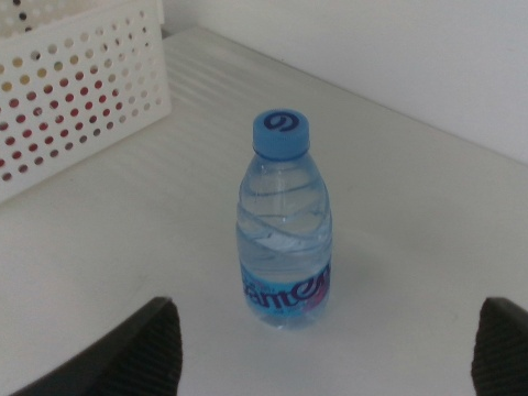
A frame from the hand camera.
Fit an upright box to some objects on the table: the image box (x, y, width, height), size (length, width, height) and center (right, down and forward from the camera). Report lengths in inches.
- clear plastic water bottle: [237, 109, 95, 220], [2.2, 1.2, 6.6], [0.5, 1.1, 12.2] in

